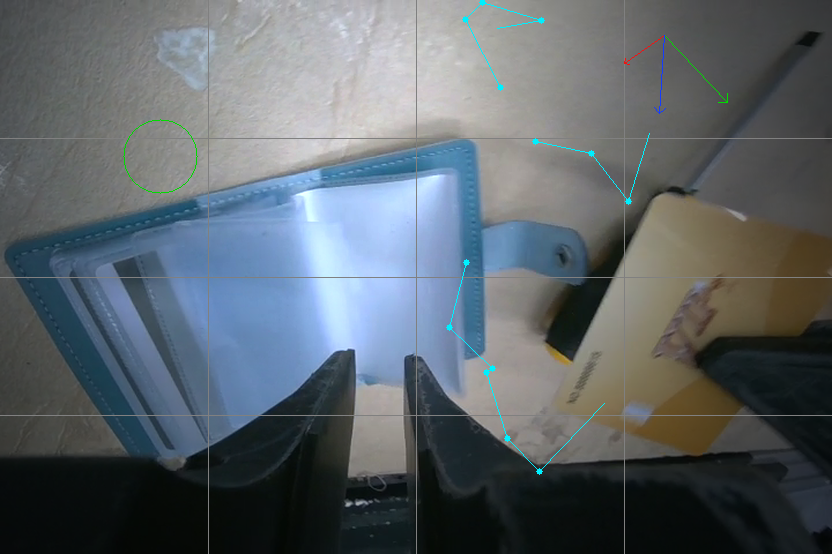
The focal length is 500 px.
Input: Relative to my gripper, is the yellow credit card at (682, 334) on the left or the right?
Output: right
